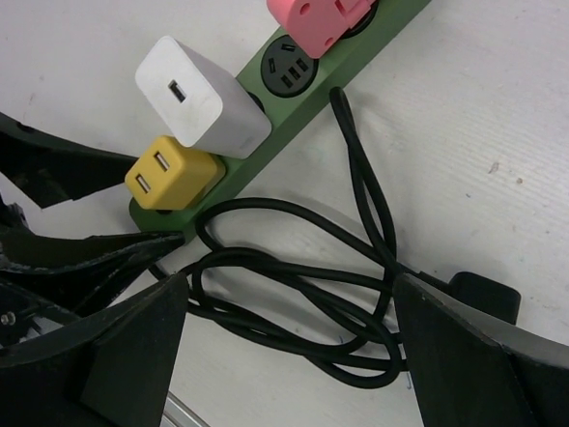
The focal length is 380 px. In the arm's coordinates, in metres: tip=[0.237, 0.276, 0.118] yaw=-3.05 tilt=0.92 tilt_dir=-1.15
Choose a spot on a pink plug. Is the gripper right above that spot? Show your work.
Pink plug: at (315, 23)
Where the gripper would land: (354, 262)
Gap right in the picture ≈ -0.002 m
Gap up in the picture ≈ 0.119 m
Picture right, in the arm's axes = (cos(yaw), sin(yaw)) = (cos(-3.05), sin(-3.05)) = (-0.996, -0.091)
Picture up, in the arm's axes = (-sin(yaw), cos(yaw)) = (0.091, -0.996)
Move = gap right × picture right + gap up × picture up = -0.002 × (-0.996, -0.091) + 0.119 × (0.091, -0.996) = (0.013, -0.118) m
New position = tip + move = (0.237, 0.276) + (0.013, -0.118) = (0.250, 0.158) m
Distance to move = √(0.013² + (-0.118)²) = 0.119 m
Lined up (within 0.02 m)? 0.119 ≥ 0.02, so no
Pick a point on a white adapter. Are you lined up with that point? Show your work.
White adapter: at (205, 106)
Where the gripper would land: (354, 262)
Gap right in the picture ≈ -0.050 m
Gap up in the picture ≈ 0.079 m
Picture right, in the arm's axes = (cos(yaw), sin(yaw)) = (cos(-3.05), sin(-3.05)) = (-0.996, -0.091)
Picture up, in the arm's axes = (-sin(yaw), cos(yaw)) = (0.091, -0.996)
Move = gap right × picture right + gap up × picture up = -0.050 × (-0.996, -0.091) + 0.079 × (0.091, -0.996) = (0.057, -0.074) m
New position = tip + move = (0.237, 0.276) + (0.057, -0.074) = (0.294, 0.202) m
Distance to move = √(0.057² + (-0.074)²) = 0.093 m
Lined up (within 0.02 m)? 0.093 ≥ 0.02, so no
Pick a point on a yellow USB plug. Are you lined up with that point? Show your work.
Yellow USB plug: at (171, 178)
Where the gripper would land: (354, 262)
Gap right in the picture ≈ -0.081 m
Gap up in the picture ≈ 0.049 m
Picture right, in the arm's axes = (cos(yaw), sin(yaw)) = (cos(-3.05), sin(-3.05)) = (-0.996, -0.091)
Picture up, in the arm's axes = (-sin(yaw), cos(yaw)) = (0.091, -0.996)
Move = gap right × picture right + gap up × picture up = -0.081 × (-0.996, -0.091) + 0.049 × (0.091, -0.996) = (0.085, -0.041) m
New position = tip + move = (0.237, 0.276) + (0.085, -0.041) = (0.322, 0.235) m
Distance to move = √(0.085² + (-0.041)²) = 0.094 m
Lined up (within 0.02 m)? 0.094 ≥ 0.02, so no
